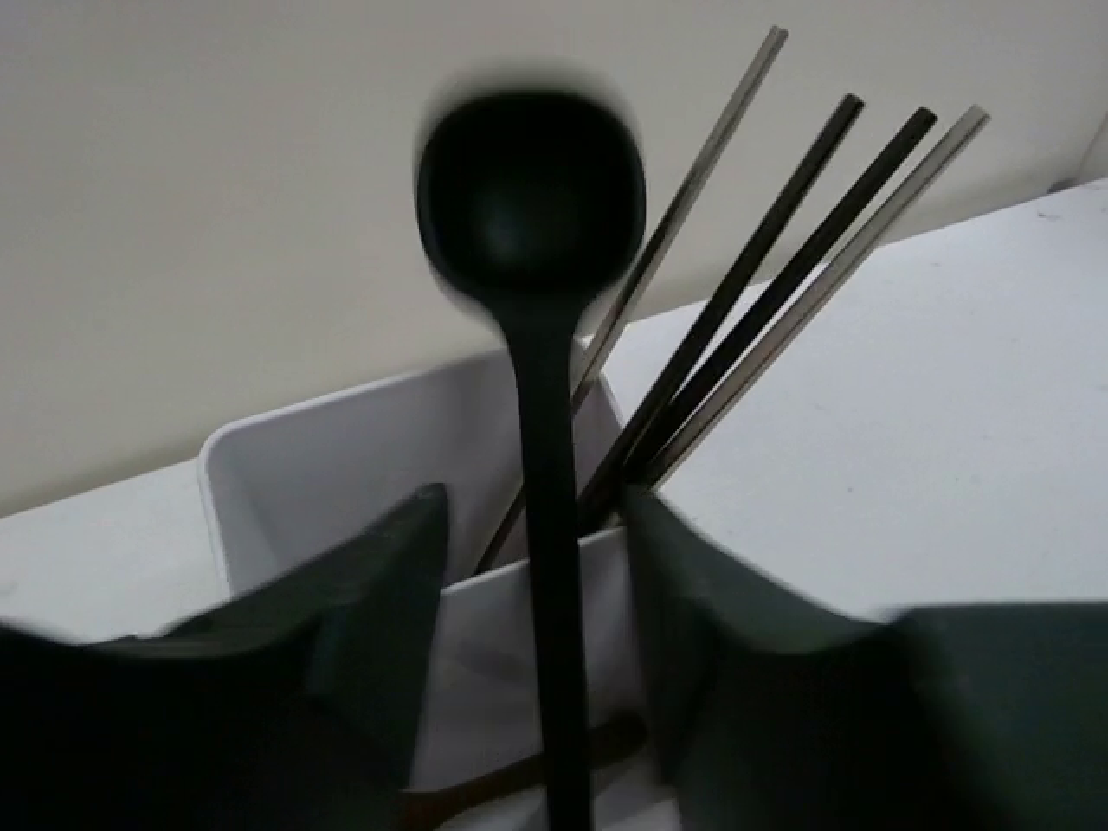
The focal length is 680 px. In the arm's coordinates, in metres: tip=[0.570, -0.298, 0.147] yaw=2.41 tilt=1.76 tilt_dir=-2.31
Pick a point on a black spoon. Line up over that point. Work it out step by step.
Black spoon: pixel (528, 186)
Where the gripper would land: (532, 498)
Gap right in the picture ≈ 0.001 m
Gap up in the picture ≈ 0.025 m
Picture right, in the arm's axes = (cos(yaw), sin(yaw)) = (cos(2.41), sin(2.41)) = (-0.744, 0.668)
Picture up, in the arm's axes = (-sin(yaw), cos(yaw)) = (-0.668, -0.744)
Move = gap right × picture right + gap up × picture up = 0.001 × (-0.744, 0.668) + 0.025 × (-0.668, -0.744) = (-0.017, -0.018) m
Target = tip + move = (0.570, -0.298) + (-0.017, -0.018) = (0.553, -0.316) m
Length of the move = √((-0.017)² + (-0.018)²) = 0.025 m
Lined up before moving (within 0.02 m)? 0.025 ≥ 0.02, so no
